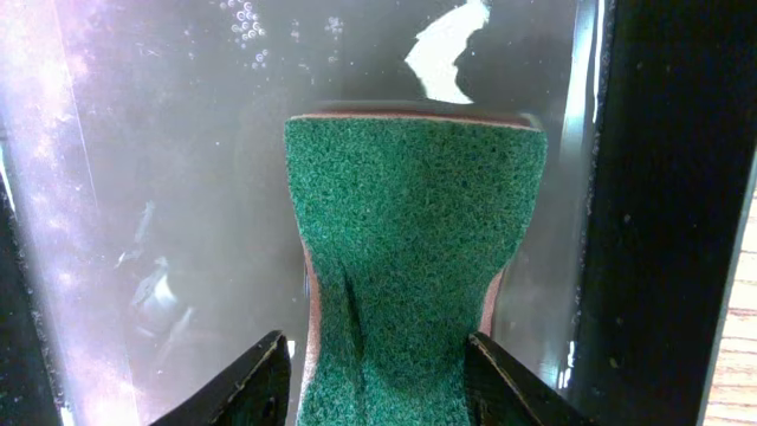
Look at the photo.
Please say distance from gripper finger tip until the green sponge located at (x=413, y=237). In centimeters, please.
3 cm
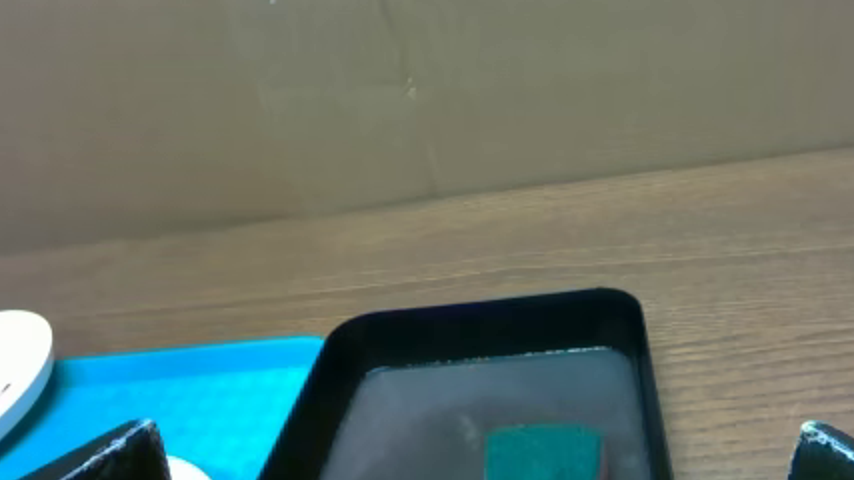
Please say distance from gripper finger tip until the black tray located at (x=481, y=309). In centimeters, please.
30 cm
